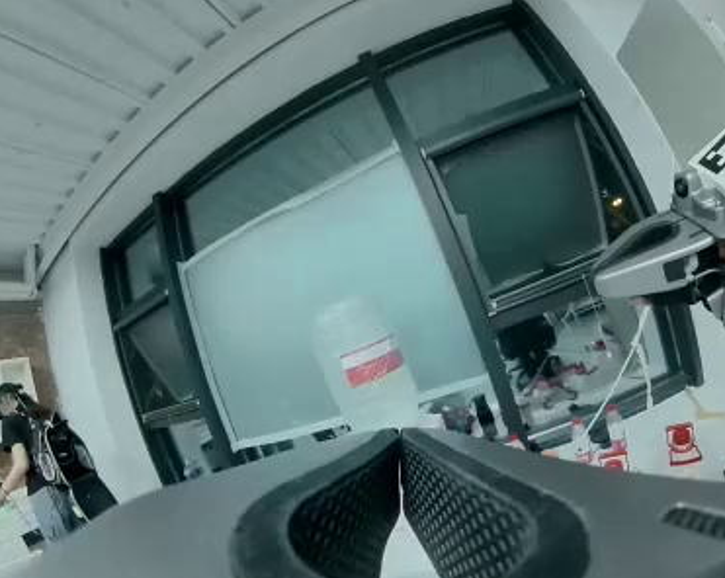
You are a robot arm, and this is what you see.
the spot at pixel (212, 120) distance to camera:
1.5 m
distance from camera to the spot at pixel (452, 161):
1.3 m
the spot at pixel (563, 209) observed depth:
1.2 m
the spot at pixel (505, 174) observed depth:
1.3 m
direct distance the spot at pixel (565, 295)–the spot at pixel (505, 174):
0.7 m
